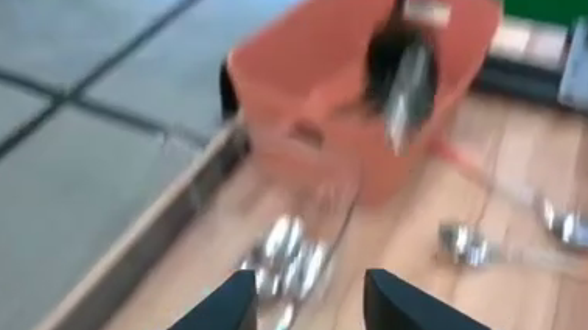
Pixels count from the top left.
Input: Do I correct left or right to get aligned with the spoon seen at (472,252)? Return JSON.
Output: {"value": "right"}
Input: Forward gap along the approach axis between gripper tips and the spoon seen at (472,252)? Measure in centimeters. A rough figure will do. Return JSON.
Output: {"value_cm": 30}
